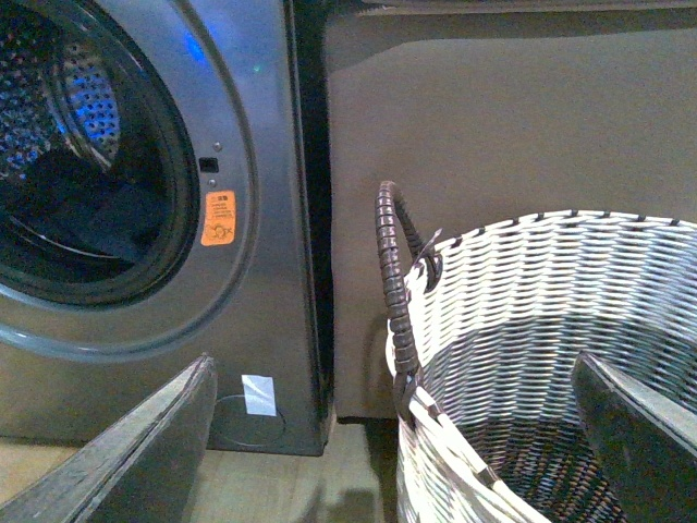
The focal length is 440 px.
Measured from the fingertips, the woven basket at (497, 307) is 38 cm away.
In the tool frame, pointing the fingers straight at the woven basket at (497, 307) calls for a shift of 15 cm to the right and 20 cm down.
